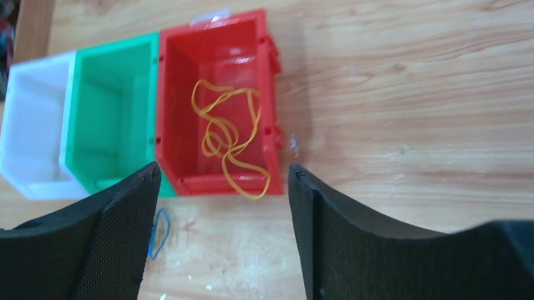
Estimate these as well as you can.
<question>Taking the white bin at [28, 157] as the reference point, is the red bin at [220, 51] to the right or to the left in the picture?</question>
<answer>right</answer>
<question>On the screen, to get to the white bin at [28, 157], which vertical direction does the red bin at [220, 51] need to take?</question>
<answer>down</answer>
